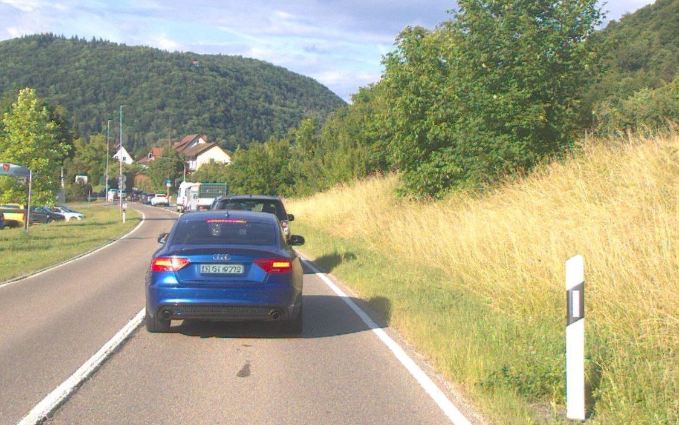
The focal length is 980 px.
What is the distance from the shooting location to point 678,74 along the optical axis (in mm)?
50343

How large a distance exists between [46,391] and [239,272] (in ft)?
10.0

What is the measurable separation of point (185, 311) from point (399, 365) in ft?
8.15

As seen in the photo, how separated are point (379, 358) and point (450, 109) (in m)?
19.6

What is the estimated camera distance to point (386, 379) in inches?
341

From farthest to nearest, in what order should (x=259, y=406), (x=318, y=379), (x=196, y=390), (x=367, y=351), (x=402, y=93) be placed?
(x=402, y=93) → (x=367, y=351) → (x=318, y=379) → (x=196, y=390) → (x=259, y=406)

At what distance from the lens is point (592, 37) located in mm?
27670

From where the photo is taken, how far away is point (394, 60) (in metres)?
36.1

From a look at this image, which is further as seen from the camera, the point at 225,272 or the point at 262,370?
the point at 225,272

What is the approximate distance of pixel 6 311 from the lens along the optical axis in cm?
1320

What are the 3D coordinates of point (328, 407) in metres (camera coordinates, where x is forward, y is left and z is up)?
(7.40, 0.09, -1.40)

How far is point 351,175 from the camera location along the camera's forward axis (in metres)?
57.2

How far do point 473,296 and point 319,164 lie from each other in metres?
50.4

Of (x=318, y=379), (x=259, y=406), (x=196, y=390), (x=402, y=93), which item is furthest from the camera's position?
(x=402, y=93)

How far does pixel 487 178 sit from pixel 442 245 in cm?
907

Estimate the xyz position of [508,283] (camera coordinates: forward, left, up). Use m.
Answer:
(12.92, -2.23, -0.89)

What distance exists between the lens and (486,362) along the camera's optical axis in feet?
27.4

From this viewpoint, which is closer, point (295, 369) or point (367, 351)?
point (295, 369)

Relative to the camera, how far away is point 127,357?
9688 millimetres

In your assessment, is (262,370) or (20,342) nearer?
(262,370)

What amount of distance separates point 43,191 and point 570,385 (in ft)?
176

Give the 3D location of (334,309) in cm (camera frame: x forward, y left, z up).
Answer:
(1410, 8, -133)

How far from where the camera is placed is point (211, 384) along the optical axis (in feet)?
26.9
